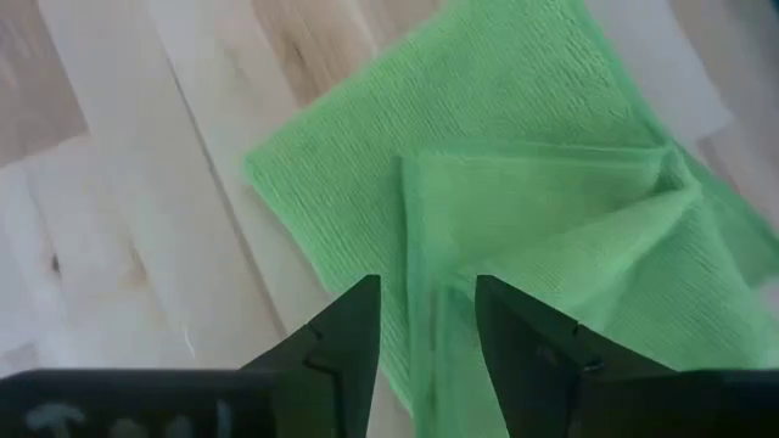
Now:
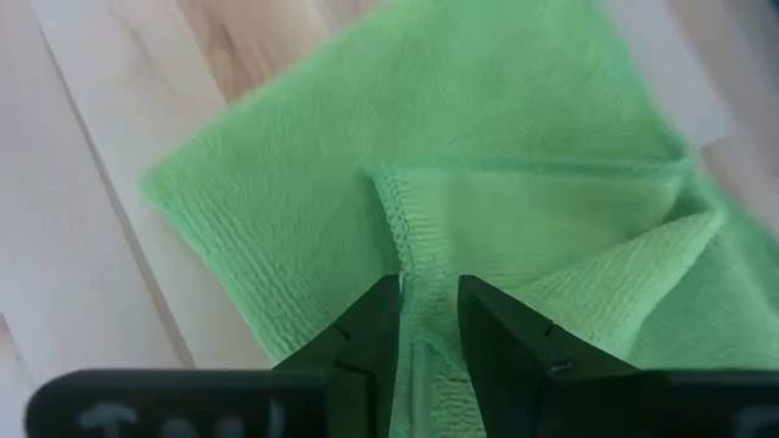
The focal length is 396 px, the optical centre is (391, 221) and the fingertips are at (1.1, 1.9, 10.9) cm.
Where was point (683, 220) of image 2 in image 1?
[661, 196]
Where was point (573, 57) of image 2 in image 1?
[570, 61]
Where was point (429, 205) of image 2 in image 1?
[446, 183]
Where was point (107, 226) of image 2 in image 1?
[213, 199]
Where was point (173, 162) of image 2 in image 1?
[261, 149]
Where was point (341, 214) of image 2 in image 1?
[385, 190]
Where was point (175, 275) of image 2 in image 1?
[263, 239]
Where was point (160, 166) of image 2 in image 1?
[252, 151]
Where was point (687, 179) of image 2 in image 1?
[667, 161]
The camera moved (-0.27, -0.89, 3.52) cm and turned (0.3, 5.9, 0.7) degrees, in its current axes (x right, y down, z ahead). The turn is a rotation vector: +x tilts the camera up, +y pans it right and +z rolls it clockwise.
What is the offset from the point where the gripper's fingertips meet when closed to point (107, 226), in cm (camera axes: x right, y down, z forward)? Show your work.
In image 1: (213, 199)
Lens distortion: small
With the camera's turn undone = (213, 199) rotated by (-0.3, -5.9, -0.7) degrees = (161, 202)
Parallax in x = 161 - 107 = 54 px
Pixels from centre = 161 - 391 = -230 px
Depth = (focal length * move right - pixels from centre * move ahead) / parallax = (396 * (-0.27) - (-230) * 3.52) / 54 = (-106.92 - (-809.6)) / 54 = 702.68 / 54 = 13.0 cm
Right of the camera = (x - centre x) * depth / focal length = (107 - 391) * 13.0 / 396 = -9.3 cm
Down from the camera = (y - centre y) * depth / focal length = (226 - 221) * 13.0 / 396 = 0.2 cm
Offset = (right, down, depth) - fingertips = (-9.3, 0.2, 13.0) - (1.1, 1.9, 10.9) = (-10.4, -1.7, 2.1) cm
If I closed now, would that point be between the fingertips? no
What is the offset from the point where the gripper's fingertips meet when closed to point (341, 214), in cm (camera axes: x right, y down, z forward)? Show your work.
In image 1: (385, 190)
Lens distortion: small
With the camera's turn undone = (385, 190) rotated by (-0.3, -5.9, -0.7) degrees = (344, 192)
Parallax in y = 192 - 214 = -22 px
Pixels from centre = 192 - 221 = -29 px
Depth = (focal length * move down - pixels from centre * move ahead) / parallax = (396 * (-0.89) - (-29) * 3.52) / (-22) = (-352.44 - (-102.08)) / (-22) = -250.36 / (-22) = 11.4 cm
Right of the camera = (x - centre x) * depth / focal length = (341 - 391) * 11.4 / 396 = -1.4 cm
Down from the camera = (y - centre y) * depth / focal length = (214 - 221) * 11.4 / 396 = -0.2 cm
Offset = (right, down, depth) - fingertips = (-1.4, -0.2, 11.4) - (1.1, 1.9, 10.9) = (-2.5, -2.1, 0.5) cm
If I closed now, would that point be between the fingertips? maybe
